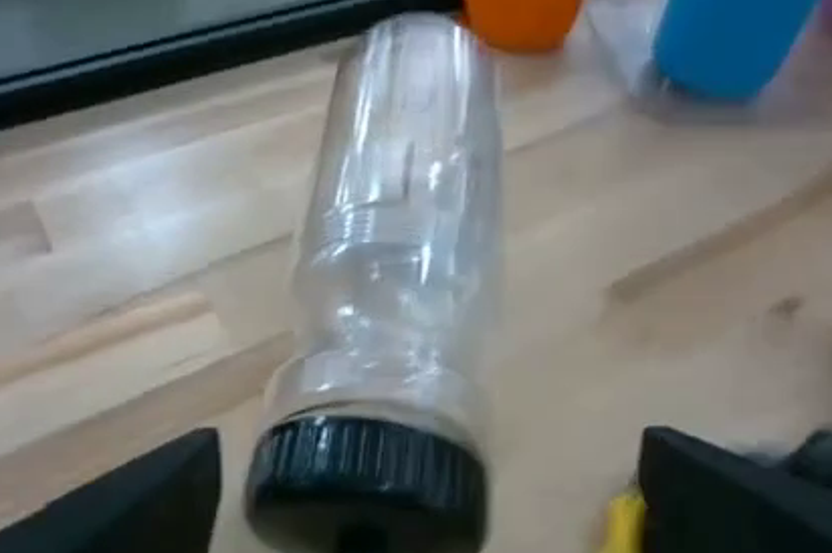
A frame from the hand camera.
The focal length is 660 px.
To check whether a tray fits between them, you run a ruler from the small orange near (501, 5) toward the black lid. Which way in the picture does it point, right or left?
left

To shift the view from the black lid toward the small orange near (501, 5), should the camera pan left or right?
right

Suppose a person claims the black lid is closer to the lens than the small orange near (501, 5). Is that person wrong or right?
right

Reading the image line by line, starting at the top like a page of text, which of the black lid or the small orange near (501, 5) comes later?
the black lid

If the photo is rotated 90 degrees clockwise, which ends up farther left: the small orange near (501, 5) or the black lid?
the black lid

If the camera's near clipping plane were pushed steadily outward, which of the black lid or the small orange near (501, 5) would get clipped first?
the black lid

